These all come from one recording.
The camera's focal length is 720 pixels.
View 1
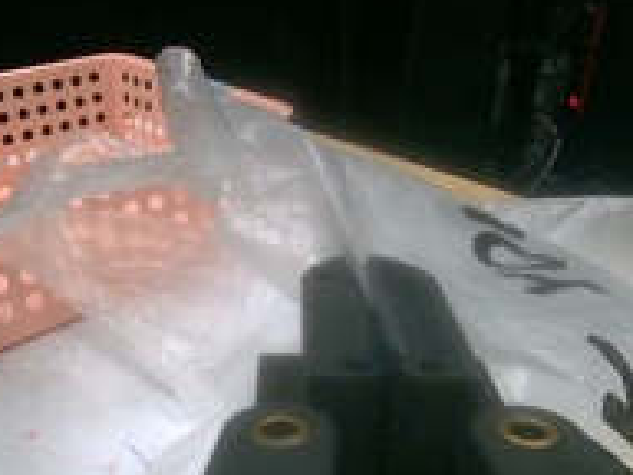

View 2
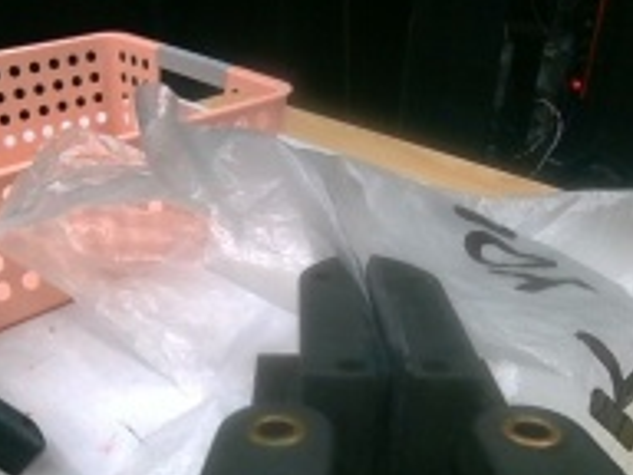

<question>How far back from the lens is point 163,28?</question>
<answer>1.22 m.</answer>
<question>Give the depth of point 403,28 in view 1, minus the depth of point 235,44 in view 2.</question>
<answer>0.29 m.</answer>
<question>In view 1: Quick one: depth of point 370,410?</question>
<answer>0.08 m.</answer>
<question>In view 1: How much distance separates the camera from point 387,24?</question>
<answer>1.60 m.</answer>
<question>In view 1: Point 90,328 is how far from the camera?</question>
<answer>0.37 m.</answer>
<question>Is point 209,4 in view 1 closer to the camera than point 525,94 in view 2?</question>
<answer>Yes.</answer>
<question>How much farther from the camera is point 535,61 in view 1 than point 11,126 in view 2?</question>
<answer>1.42 m.</answer>
